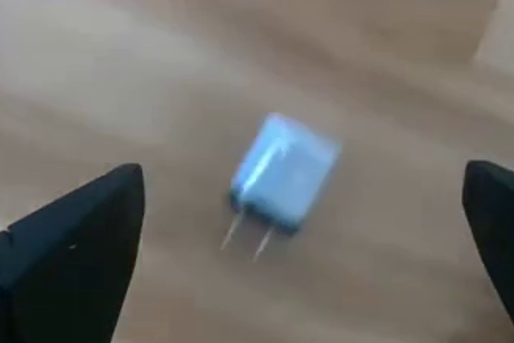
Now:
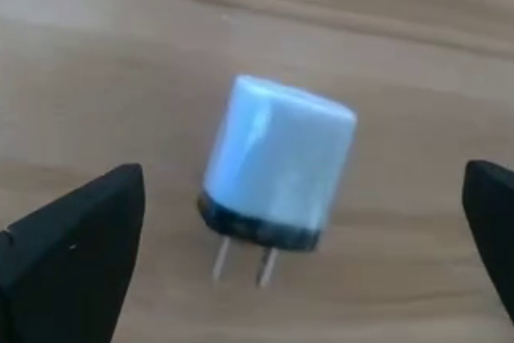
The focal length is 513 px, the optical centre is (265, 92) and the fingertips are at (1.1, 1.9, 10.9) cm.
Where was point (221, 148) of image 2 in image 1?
[248, 155]
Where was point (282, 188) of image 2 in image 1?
[279, 186]
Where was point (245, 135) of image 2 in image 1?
[266, 147]
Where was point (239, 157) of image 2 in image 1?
[257, 161]
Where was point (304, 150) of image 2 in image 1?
[300, 162]
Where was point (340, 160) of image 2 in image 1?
[324, 175]
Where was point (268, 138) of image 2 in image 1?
[279, 151]
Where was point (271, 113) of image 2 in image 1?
[284, 135]
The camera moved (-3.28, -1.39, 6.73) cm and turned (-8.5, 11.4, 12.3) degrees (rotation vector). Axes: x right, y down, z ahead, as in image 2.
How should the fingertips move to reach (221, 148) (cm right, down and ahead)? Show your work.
Match in image 1: (248, 155)
Lens distortion: small
Corrected for the turn = (248, 155) rotated by (8.5, -11.4, -12.3) degrees = (151, 93)
Parallax in x = 151 - 221 = -70 px
Pixels from centre = 151 - 265 = -114 px
Depth = (focal length × move right - pixels from centre × move ahead) / parallax = (513 × (-3.28) - (-114) × 6.73) / (-70) = (-1682.64 - (-767.22)) / (-70) = -915.42 / (-70) = 13.1 cm
Right of the camera = (x - centre x) × depth / focal length = (221 - 265) × 13.1 / 513 = -1.1 cm
Down from the camera = (y - centre y) × depth / focal length = (148 - 92) × 13.1 / 513 = 1.4 cm
Offset = (right, down, depth) - fingertips = (-1.1, 1.4, 13.1) - (1.1, 1.9, 10.9) = (-2.2, -0.5, 2.2) cm
Between the fingers? no
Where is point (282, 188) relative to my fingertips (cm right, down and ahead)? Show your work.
Match in image 1: (279, 186)
Lens distortion: small
Corrected for the turn = (279, 186) rotated by (8.5, -11.4, -12.3) degrees = (189, 116)
Parallax in x = 189 - 282 = -93 px
Pixels from centre = 189 - 265 = -76 px
Depth = (focal length × move right - pixels from centre × move ahead) / parallax = (513 × (-3.28) - (-76) × 6.73) / (-93) = (-1682.64 - (-511.48)) / (-93) = -1171.16 / (-93) = 12.6 cm
Right of the camera = (x - centre x) × depth / focal length = (282 - 265) × 12.6 / 513 = 0.4 cm
Down from the camera = (y - centre y) × depth / focal length = (188 - 92) × 12.6 / 513 = 2.4 cm
Offset = (right, down, depth) - fingertips = (0.4, 2.4, 12.6) - (1.1, 1.9, 10.9) = (-0.7, 0.5, 1.7) cm
Between the fingers? maybe
